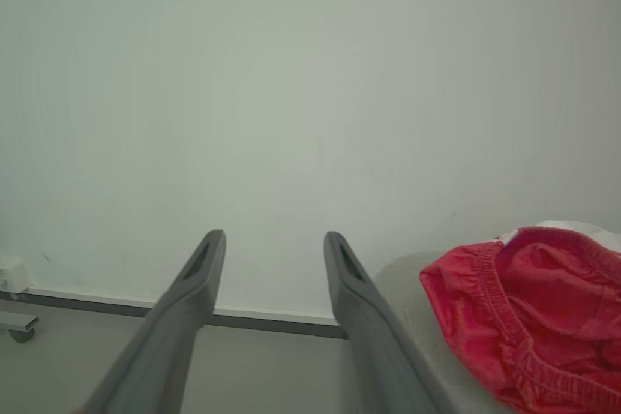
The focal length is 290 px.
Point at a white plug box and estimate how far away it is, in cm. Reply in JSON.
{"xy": [8, 270], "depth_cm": 84.7}
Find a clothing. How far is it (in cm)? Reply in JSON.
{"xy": [545, 294], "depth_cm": 23.2}
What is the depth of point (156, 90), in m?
0.601
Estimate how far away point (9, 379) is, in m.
0.683
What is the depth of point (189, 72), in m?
0.574
